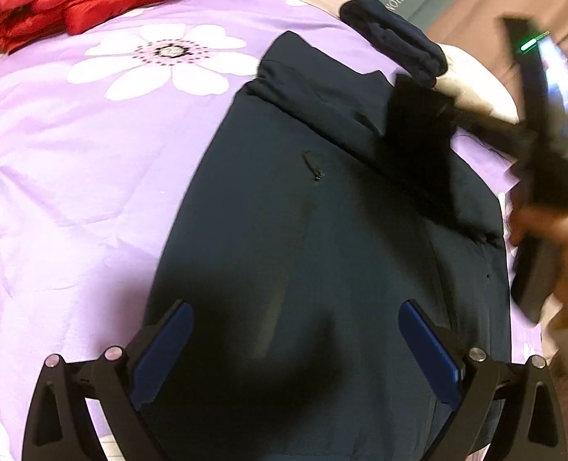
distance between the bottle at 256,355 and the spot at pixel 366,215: not found
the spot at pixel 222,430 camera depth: 10.7 cm
